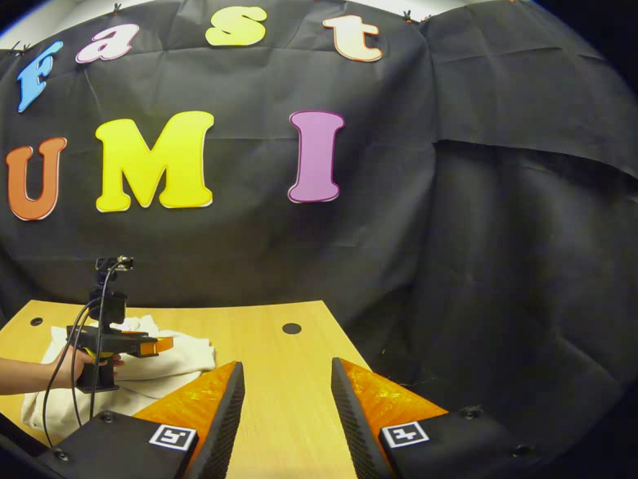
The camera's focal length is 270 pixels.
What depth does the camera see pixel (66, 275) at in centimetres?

54.0 cm

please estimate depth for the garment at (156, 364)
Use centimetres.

44.2 cm

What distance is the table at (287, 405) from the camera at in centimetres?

42.2 cm

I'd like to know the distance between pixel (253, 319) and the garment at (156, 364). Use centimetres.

33.5 cm

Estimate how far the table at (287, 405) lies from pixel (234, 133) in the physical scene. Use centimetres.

78.2 cm

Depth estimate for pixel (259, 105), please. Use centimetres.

66.3 cm

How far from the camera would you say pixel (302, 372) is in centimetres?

53.3 cm

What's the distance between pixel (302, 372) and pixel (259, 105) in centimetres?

81.9 cm

